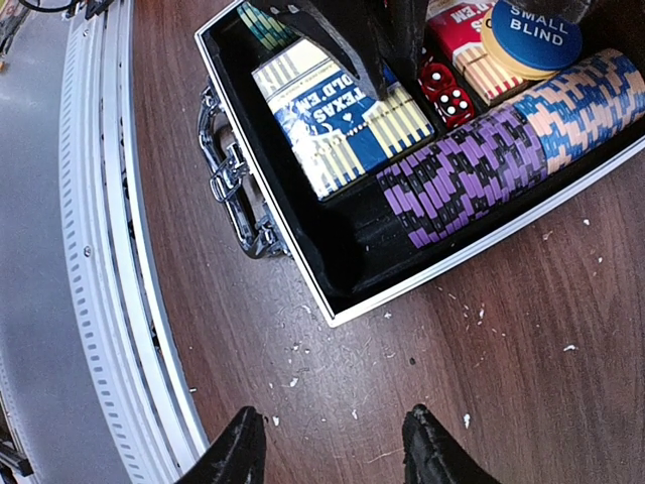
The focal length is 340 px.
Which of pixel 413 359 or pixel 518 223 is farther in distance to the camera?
pixel 413 359

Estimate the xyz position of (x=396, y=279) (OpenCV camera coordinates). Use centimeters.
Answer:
(3.0, 1.8, 14.8)

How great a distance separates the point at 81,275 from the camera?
10.39 inches

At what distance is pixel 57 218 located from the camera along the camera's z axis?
0.936ft

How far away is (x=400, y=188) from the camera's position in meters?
0.134

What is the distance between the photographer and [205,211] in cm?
21.8

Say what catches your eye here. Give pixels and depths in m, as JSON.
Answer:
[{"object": "metal rail", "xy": [100, 252], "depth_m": 0.254}, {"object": "case handle", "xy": [227, 176], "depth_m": 0.193}]

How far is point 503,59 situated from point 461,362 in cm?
15.4

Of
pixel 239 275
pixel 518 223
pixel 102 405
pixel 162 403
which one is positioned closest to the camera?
pixel 518 223

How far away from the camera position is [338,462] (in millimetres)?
183

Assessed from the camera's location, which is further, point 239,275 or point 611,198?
point 239,275

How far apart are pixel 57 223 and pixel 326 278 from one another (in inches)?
12.48

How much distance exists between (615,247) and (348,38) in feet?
0.549

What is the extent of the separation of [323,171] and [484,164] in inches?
3.00

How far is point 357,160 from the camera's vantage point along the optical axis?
159 mm

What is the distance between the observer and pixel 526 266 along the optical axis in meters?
0.155

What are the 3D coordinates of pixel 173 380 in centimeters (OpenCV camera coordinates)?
(-11.6, 10.6, 22.5)

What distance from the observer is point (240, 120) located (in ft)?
0.555
